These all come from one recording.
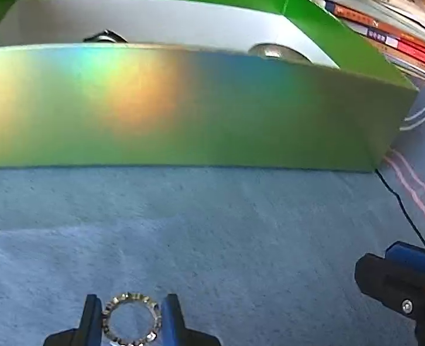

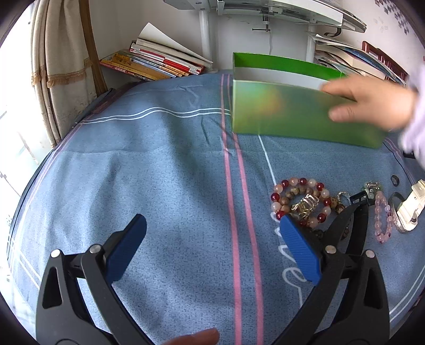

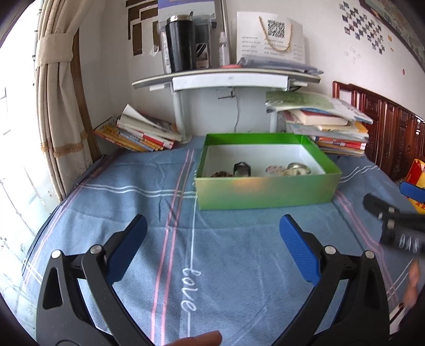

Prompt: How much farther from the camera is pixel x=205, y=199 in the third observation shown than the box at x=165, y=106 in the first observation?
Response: 11 cm

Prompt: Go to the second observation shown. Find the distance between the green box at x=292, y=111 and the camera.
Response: 17 cm

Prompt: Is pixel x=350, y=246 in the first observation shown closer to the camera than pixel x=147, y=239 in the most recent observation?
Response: Yes

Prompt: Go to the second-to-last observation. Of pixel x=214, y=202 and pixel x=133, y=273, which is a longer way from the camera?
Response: Pixel x=214, y=202

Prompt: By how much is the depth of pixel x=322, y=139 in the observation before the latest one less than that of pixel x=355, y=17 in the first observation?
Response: 17 cm

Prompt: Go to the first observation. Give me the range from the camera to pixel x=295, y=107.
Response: 19 cm

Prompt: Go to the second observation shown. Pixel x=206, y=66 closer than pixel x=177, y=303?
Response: No

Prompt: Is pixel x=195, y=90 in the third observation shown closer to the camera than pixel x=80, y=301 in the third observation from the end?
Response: No

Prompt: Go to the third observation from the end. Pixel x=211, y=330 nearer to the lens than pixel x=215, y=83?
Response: Yes

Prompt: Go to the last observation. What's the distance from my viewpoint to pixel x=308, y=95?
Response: 42 cm

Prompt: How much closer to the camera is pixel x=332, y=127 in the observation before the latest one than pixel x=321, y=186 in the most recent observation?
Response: 8 cm

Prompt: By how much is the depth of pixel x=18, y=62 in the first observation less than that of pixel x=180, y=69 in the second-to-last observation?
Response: 24 cm

